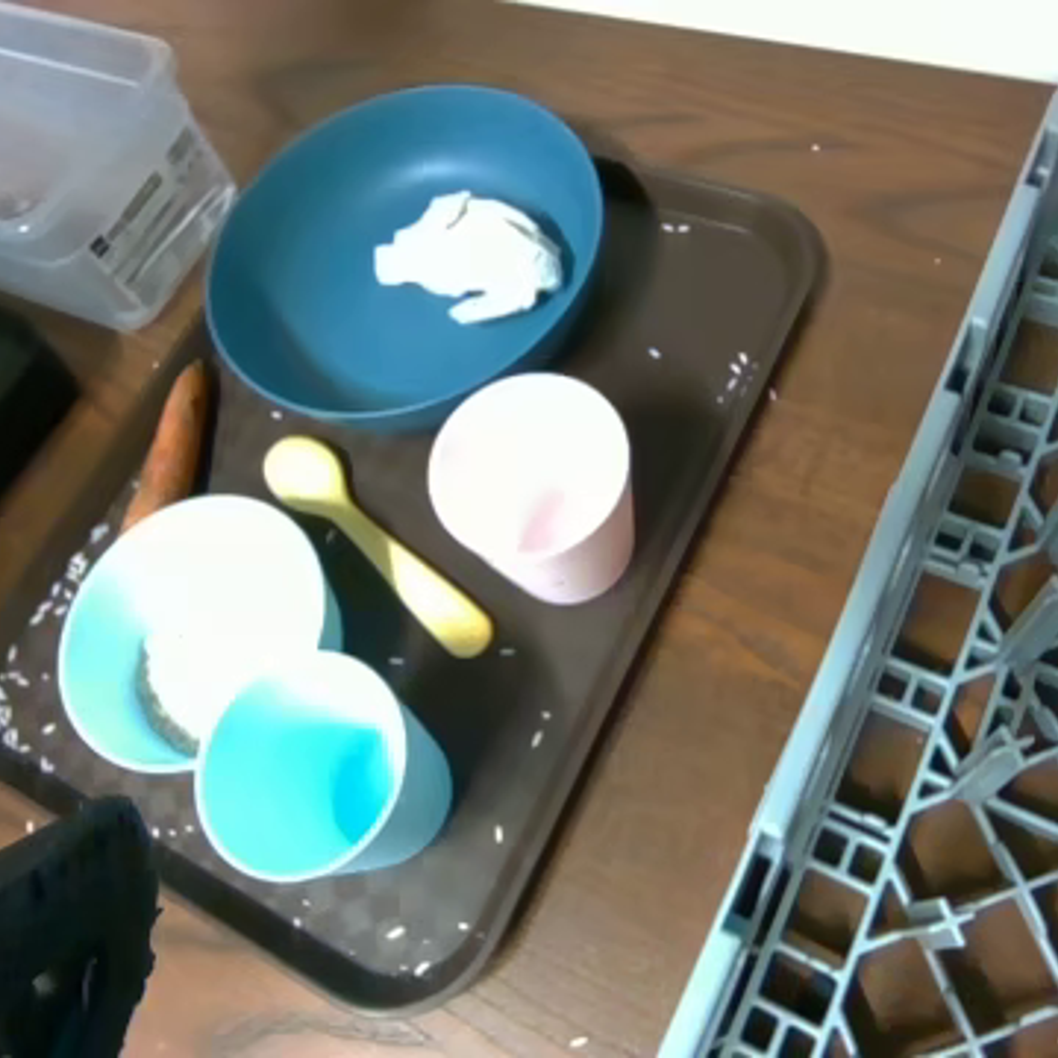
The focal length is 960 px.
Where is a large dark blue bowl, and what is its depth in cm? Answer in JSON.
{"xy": [339, 342], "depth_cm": 50.1}
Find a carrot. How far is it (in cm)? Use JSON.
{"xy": [171, 465], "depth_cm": 46.8}
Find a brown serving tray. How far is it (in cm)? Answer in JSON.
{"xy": [386, 936], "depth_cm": 37.7}
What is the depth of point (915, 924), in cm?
33.6
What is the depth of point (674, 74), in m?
0.55
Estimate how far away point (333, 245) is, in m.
0.52
